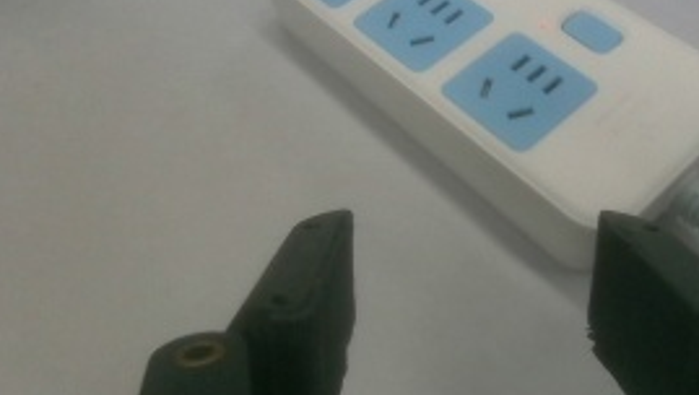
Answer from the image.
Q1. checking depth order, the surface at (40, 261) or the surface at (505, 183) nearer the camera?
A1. The surface at (505, 183)

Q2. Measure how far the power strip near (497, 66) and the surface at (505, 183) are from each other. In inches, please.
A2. Roughly 1.5 inches

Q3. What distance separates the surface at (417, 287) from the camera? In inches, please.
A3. Roughly 6.6 inches

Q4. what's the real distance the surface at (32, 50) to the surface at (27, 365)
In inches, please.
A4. Roughly 5.5 inches

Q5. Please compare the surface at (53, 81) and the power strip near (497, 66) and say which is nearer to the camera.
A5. The power strip near (497, 66)

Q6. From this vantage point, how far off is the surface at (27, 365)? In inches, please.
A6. Roughly 7.1 inches

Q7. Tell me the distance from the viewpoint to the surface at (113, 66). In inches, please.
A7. Roughly 9.5 inches

